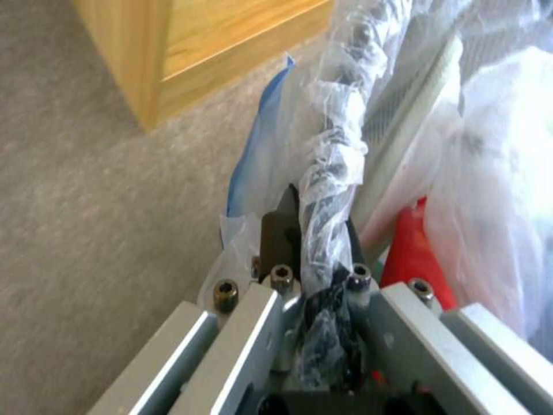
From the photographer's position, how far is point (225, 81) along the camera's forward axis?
0.487 metres

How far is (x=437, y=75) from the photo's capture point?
137mm

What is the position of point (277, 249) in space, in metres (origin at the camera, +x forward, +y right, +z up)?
(0.109, 0.001, -0.012)

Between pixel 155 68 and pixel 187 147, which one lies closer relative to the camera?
pixel 155 68

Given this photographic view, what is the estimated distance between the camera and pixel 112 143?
39.8 centimetres

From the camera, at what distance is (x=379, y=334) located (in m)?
0.089

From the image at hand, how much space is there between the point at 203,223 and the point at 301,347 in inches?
14.26

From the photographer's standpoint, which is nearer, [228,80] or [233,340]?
[233,340]

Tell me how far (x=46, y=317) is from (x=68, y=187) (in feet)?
0.399

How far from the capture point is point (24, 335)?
0.310m

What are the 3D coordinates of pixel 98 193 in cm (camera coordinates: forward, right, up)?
(37.6, -24.0, 1.5)

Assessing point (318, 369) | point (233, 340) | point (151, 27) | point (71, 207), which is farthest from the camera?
point (71, 207)

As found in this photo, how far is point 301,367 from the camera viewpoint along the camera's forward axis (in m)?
0.096

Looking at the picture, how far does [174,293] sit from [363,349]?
0.348 meters

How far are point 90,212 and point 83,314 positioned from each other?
0.097 meters

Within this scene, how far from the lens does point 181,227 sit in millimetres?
421

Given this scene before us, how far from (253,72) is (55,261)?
39.4cm

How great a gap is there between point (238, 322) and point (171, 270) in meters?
0.353

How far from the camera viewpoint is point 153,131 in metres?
0.429

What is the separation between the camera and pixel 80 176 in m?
0.370

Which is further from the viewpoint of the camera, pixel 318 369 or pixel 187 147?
pixel 187 147

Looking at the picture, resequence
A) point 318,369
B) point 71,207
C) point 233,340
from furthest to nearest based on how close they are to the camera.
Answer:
point 71,207 > point 318,369 > point 233,340

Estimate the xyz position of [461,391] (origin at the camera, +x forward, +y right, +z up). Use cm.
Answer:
(6.0, 4.0, -3.0)
